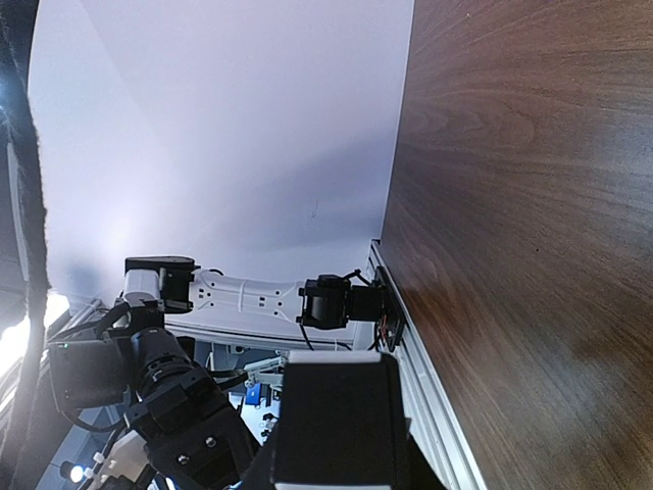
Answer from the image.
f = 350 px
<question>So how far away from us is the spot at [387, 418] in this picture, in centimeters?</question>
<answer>6.0 cm</answer>
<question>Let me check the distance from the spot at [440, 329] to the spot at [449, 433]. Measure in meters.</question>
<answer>0.120 m</answer>
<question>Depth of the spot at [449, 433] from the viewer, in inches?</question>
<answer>11.9 in</answer>
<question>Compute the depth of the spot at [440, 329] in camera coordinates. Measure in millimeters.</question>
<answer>375 mm</answer>
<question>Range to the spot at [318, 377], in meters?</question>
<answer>0.064 m</answer>
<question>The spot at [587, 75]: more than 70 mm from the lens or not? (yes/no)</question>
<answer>yes</answer>
